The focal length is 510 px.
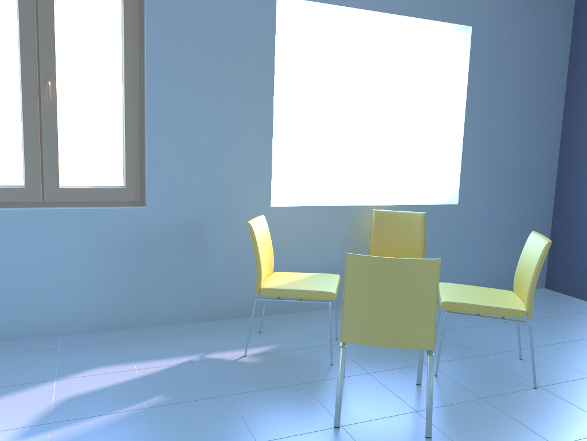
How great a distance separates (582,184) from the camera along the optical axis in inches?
154

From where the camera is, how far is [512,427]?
6.70 feet

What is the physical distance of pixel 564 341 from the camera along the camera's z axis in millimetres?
3025

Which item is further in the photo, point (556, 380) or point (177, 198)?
point (177, 198)

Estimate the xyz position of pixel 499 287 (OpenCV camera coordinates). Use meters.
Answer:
(1.64, 0.54, 4.05)

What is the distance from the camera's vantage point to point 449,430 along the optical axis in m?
2.01

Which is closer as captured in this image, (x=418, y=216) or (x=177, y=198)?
(x=177, y=198)

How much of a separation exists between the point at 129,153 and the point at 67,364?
3.85 feet

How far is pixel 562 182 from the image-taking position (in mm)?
4064

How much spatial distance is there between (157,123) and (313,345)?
1528 millimetres

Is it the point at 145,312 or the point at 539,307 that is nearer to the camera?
the point at 145,312

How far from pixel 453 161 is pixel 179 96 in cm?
208

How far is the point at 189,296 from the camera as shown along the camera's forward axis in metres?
3.09

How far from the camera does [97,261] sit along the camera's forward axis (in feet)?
9.38

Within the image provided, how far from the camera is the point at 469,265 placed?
3.90 m

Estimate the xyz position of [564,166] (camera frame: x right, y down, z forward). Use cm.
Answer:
(216, -43, 404)

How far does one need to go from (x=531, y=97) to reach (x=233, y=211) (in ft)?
8.15

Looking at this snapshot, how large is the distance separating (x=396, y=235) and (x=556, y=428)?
152 centimetres

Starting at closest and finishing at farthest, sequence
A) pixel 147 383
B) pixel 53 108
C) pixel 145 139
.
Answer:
pixel 147 383
pixel 53 108
pixel 145 139

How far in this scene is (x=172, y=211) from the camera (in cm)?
298

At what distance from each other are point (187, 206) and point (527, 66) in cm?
276

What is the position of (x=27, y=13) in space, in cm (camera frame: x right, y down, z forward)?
(-136, -106, 261)

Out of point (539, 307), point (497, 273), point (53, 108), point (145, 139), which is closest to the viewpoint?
point (53, 108)
